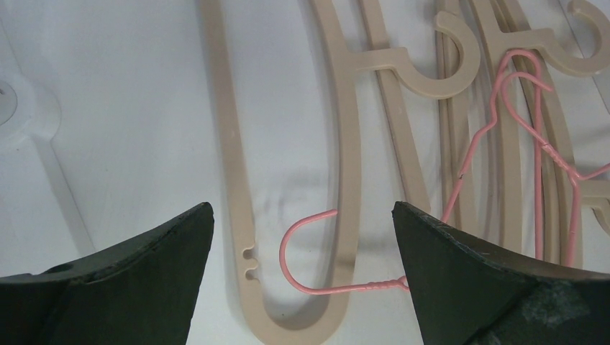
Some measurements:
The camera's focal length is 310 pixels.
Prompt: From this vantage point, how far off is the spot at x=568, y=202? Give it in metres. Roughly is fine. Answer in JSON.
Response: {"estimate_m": 0.27}

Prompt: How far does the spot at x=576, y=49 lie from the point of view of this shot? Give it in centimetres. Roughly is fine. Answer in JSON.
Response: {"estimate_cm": 30}

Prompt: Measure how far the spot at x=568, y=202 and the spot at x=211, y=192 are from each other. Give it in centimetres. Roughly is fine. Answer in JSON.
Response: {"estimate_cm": 31}

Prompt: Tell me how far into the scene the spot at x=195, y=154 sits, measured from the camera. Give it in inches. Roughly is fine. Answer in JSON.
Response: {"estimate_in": 10}

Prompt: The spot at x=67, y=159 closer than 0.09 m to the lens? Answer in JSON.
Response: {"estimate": false}

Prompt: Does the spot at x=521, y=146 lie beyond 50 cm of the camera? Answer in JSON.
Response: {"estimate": false}

